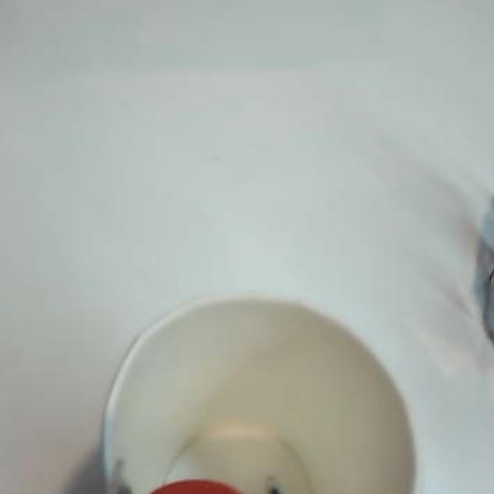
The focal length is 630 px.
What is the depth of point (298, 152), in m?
0.305
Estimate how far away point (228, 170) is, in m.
0.295
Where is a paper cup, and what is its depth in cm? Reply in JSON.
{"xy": [240, 391], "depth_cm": 20.1}
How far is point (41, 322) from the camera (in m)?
0.247
